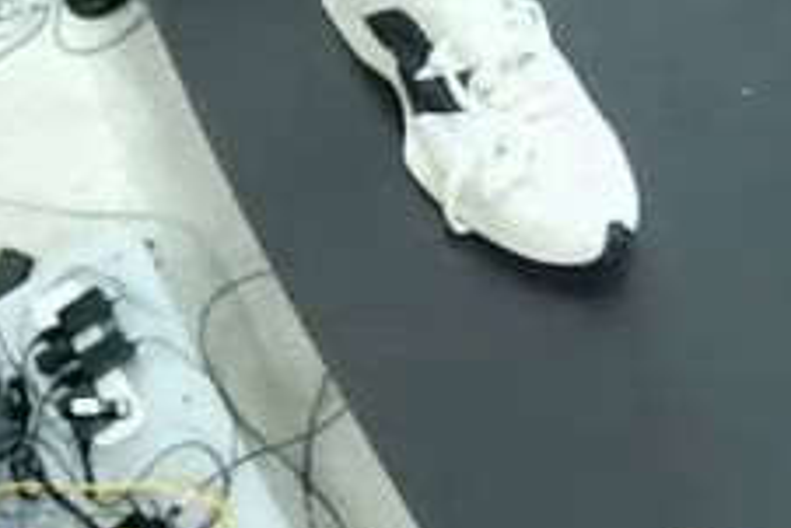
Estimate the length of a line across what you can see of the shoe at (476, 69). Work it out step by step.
True size ≈ 10.5 cm
Edge pixels: (399, 116), (547, 28)
Apparent size = √((547 − 399)² + (116 − 28)²) = 172 px
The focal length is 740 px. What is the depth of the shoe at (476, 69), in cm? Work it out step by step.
Distance from the camera = focal length × true size ÷ apparent size = 740 × 10.5 ÷ 172 = 45.2 cm
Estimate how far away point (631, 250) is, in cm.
45.8
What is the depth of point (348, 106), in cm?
49.5
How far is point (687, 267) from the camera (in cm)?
45.3
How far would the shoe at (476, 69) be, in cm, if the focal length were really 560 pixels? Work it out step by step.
Distance from the camera = focal length × true size ÷ apparent size = 560 × 10.5 ÷ 172 = 34.2 cm
